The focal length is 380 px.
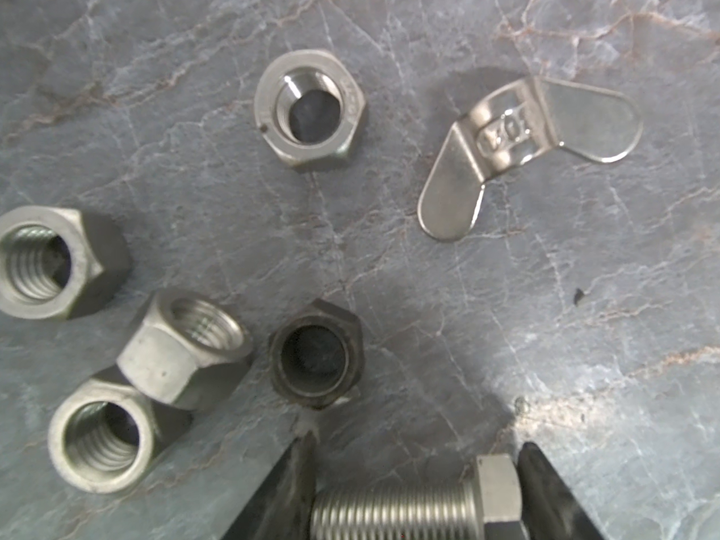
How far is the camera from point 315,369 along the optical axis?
99 mm

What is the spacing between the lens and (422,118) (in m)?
0.10

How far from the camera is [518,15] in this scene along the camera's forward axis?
9.1 centimetres

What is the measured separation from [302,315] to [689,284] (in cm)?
10.2

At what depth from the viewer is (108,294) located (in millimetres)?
104

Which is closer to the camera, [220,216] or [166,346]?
[166,346]

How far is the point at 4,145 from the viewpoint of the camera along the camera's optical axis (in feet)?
0.35

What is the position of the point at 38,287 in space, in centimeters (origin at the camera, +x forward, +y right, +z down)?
(10.2, -7.4, 0.3)

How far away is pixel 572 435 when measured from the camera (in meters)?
0.10

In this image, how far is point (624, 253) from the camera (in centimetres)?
9.4

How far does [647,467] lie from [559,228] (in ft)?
0.22

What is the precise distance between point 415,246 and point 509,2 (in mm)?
65

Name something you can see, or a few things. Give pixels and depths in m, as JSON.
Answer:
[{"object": "bench", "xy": [684, 318], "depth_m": 0.093}, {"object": "wing nut", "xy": [523, 152], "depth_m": 0.079}, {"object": "silver screw", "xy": [411, 518], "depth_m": 0.090}]

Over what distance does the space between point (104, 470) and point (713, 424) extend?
15.5 centimetres

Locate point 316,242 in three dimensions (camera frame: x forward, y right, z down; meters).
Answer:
(0.101, -0.010, -0.007)

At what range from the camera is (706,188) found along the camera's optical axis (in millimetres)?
90
